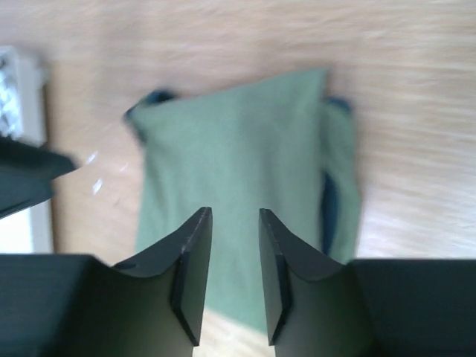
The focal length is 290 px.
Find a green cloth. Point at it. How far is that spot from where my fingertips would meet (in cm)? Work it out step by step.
Where the fingertips would meet: pixel (233, 213), depth ≈ 14.9 cm
Green cloth: pixel (240, 150), depth ≈ 29.7 cm
Ahead = object depth − fingertip depth = 29.7 − 14.9 = 14.8 cm
Right of the fingertips ≈ 0.4 cm
Down from the fingertips ≈ -4.6 cm
Total distance = √(ahead² + right² + down²) = √(14.8² + 0.4² + (-4.6)²) = 15.5 cm
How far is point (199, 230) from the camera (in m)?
0.11
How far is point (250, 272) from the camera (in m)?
0.31
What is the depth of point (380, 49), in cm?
21.9
